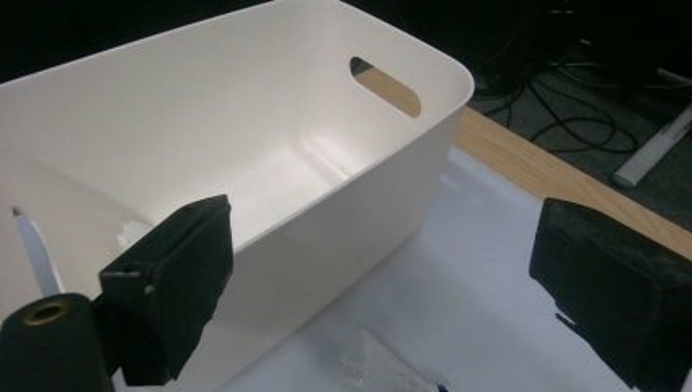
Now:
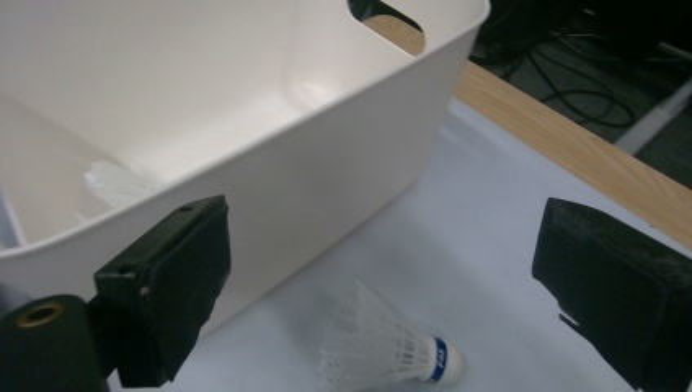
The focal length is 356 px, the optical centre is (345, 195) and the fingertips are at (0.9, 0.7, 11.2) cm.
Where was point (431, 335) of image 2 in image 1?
[435, 383]
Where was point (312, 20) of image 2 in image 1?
[318, 82]
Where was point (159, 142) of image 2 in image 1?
[180, 198]
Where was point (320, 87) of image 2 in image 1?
[327, 139]
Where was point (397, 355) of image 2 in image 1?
out of view
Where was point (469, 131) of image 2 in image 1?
[467, 178]
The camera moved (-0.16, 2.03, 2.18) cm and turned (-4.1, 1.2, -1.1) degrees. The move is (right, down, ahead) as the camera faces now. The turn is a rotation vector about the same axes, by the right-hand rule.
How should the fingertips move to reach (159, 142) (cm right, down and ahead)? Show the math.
In image 1: (180, 198)
Lens distortion: small
Corrected for the turn = (180, 198) rotated by (4.1, -1.2, 1.1) degrees = (171, 169)
Shift in y = 169 - 142 = 27 px
Pixels from centre = 169 - 195 = -26 px
Depth = (focal length * move down - pixels from centre * move ahead) / shift = (356 * 2.03 - (-26) * 2.18) / 27 = (722.68 - (-56.68)) / 27 = 779.36 / 27 = 28.9 cm
Right of the camera = (x - centre x) * depth / focal length = (159 - 345) * 28.9 / 356 = -15.1 cm
Down from the camera = (y - centre y) * depth / focal length = (142 - 195) * 28.9 / 356 = -4.3 cm
From the fingertips = (right, down, depth) - fingertips = (-15.1, -4.3, 28.9) - (0.9, 0.7, 11.2) = (-16.0, -5.0, 17.7) cm
Between the fingers? no
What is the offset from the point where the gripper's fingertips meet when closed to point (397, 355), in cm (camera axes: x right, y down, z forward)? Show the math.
In image 1: out of view, so can't triangulate
Depth ≈ 18.9 cm
Right of the camera = (x - centre x) * depth / focal length = (397 - 345) * 18.9 / 356 = 2.8 cm
Down from the camera = (y - centre y) * depth / focal length = (355 - 195) * 18.9 / 356 = 8.5 cm
From the fingertips = (right, down, depth) - fingertips = (2.8, 8.5, 18.9) - (0.9, 0.7, 11.2) = (1.9, 7.8, 7.7) cm
Between the fingers? no
